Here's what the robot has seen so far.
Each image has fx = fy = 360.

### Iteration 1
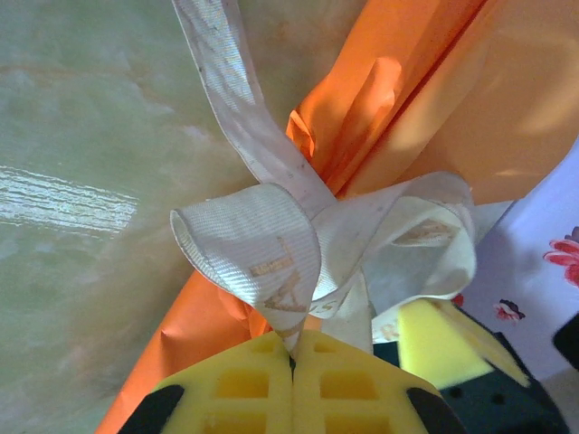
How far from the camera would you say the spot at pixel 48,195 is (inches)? 5.5 in
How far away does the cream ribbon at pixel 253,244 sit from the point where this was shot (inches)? 3.0 in

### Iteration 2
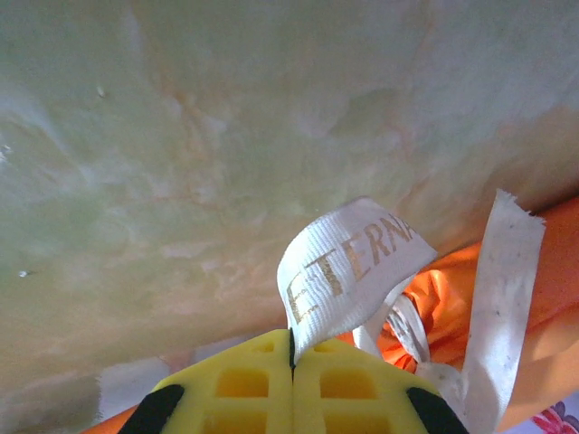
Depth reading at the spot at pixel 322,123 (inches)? 3.5 in
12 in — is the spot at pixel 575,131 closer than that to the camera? yes
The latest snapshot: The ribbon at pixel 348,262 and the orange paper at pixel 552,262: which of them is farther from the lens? the orange paper

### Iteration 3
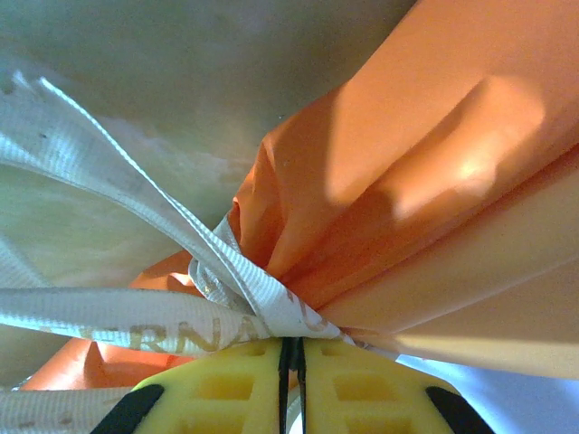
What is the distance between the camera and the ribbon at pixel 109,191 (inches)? 2.7 in
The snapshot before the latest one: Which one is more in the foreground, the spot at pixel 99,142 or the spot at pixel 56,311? the spot at pixel 99,142
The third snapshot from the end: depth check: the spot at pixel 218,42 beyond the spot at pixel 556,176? no
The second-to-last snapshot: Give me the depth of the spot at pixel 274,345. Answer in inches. 3.1 in
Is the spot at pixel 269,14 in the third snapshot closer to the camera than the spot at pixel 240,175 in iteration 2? yes
